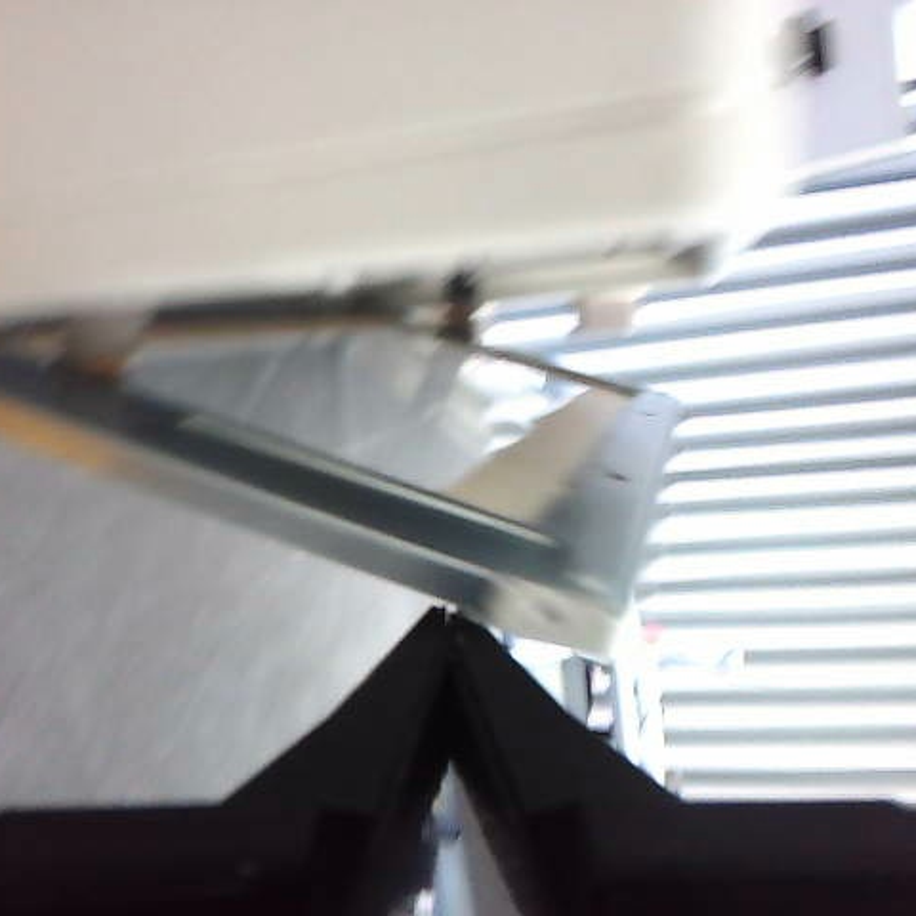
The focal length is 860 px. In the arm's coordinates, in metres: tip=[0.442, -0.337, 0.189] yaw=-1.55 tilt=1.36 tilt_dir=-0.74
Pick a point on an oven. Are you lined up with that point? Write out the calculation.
Oven: pixel (264, 134)
Spot straight below the gripper: left of the picture
Offset right in the picture ≈ -0.047 m, ignoring height (the point only appears right of the landing spot because of the viewpoint)
Offset up in the picture ≈ 0.059 m
Picture right, in the arm's axes = (cos(yaw), sin(yaw)) = (cos(-1.55), sin(-1.55)) = (0.021, -1.000)
Picture up, in the arm's axes = (-sin(yaw), cos(yaw)) = (1.000, 0.021)
Move = offset right * picture right + offset up * picture up = -0.047 * (0.021, -1.000) + 0.059 * (1.000, 0.021) = (0.058, 0.048) m
New position = tip + move = (0.442, -0.337) + (0.058, 0.048) = (0.500, -0.289) m
Length of the move = sqrt(0.058^2 + 0.048^2) = 0.075 m
Lined up (within 0.02 m)? 0.075 >= 0.02, so no
